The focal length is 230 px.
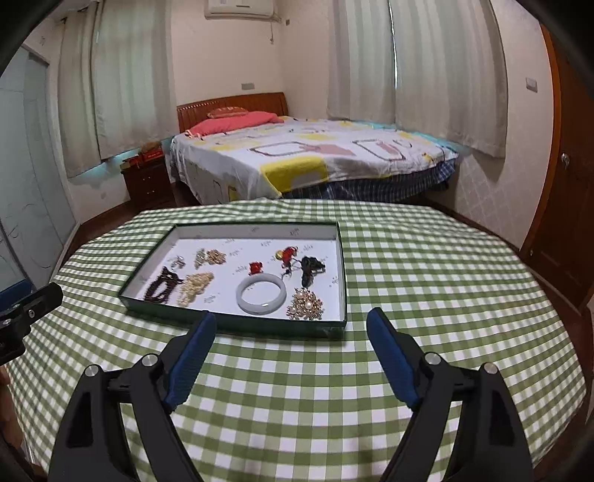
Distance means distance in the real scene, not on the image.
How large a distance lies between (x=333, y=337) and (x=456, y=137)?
1.615 meters

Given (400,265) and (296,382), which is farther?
(400,265)

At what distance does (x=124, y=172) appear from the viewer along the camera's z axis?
5.286 ft

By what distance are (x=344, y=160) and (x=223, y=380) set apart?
2.395 feet

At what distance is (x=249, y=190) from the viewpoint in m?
0.654

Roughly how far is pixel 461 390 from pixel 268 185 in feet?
1.990

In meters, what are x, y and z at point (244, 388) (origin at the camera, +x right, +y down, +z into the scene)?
(-0.047, 0.140, 0.205)

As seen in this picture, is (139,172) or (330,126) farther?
(139,172)

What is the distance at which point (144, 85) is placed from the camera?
4.822ft

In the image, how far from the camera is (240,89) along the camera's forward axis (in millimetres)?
2165

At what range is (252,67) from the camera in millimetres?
2070

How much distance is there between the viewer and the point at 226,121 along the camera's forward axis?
186.7 cm

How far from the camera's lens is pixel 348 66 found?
1.461 m

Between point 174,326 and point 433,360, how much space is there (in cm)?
30.0

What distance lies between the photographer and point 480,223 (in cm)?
121.6

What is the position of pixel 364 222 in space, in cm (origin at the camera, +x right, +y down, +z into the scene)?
(15.4, -6.5, 44.7)

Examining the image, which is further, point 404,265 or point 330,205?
point 330,205

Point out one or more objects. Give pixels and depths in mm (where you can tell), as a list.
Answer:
- white bangle (262, 294)
- round table (446, 297): 277 mm
- dark red bead bracelet (163, 284)
- gold brooch (305, 305): 274 mm
- gold chain (211, 257)
- shallow dark green tray (238, 324): 252 mm
